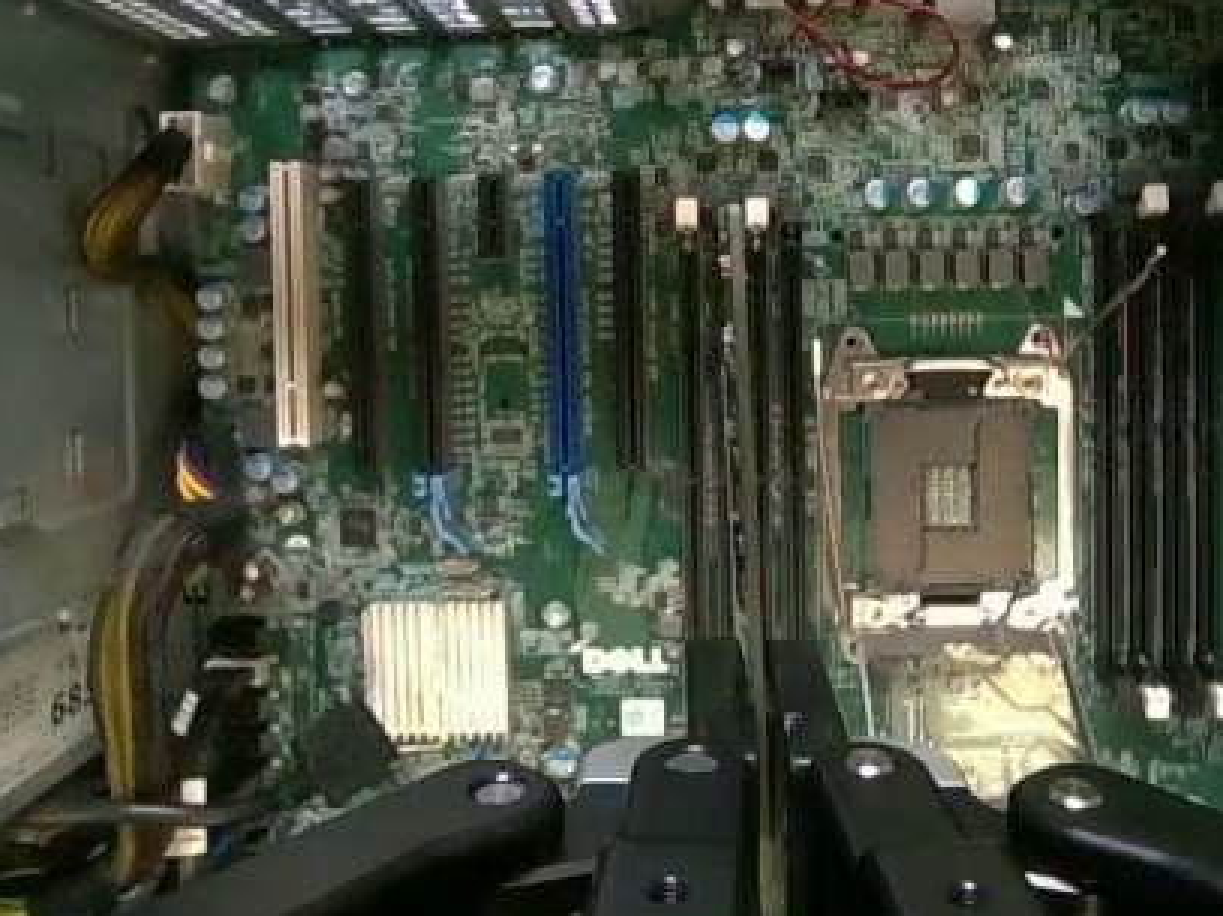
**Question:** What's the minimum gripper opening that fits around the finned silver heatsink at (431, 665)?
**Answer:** 44 mm wide.

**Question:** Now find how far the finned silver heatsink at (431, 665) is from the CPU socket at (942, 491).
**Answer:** Approximately 167 mm.

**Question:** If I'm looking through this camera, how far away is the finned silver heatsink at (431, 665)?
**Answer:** Looks like 367 mm.

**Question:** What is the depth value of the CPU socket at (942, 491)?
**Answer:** It's about 361 mm away.

